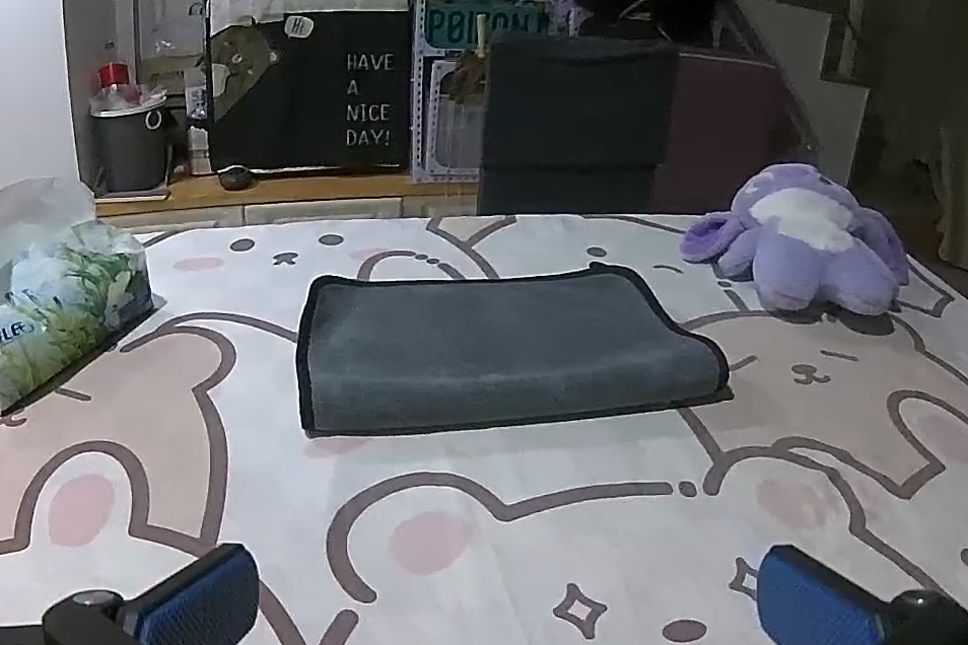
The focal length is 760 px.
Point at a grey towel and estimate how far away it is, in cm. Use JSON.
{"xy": [500, 349], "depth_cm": 56.0}
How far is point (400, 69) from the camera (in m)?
2.122
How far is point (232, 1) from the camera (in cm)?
191.2
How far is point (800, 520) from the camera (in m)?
0.447
